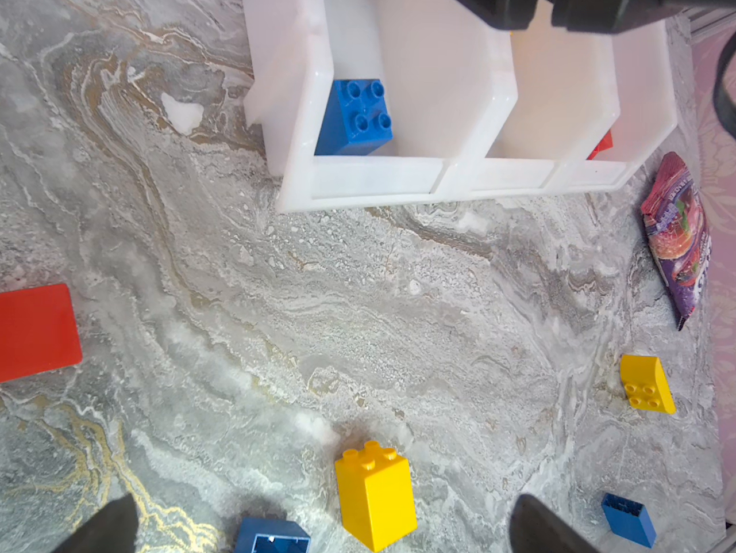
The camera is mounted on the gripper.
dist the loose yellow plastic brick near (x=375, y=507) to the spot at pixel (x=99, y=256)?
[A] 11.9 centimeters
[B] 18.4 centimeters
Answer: [B] 18.4 centimeters
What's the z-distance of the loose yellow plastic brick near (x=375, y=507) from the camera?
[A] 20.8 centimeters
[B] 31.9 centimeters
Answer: [A] 20.8 centimeters
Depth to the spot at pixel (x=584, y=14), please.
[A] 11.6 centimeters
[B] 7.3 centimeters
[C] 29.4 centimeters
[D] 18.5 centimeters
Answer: [A] 11.6 centimeters
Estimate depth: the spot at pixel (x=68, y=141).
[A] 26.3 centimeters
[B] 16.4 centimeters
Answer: [B] 16.4 centimeters
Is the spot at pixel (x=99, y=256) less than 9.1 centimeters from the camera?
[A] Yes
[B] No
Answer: [B] No
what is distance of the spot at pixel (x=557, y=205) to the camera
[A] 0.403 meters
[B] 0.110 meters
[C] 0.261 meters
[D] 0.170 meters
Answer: [A] 0.403 meters
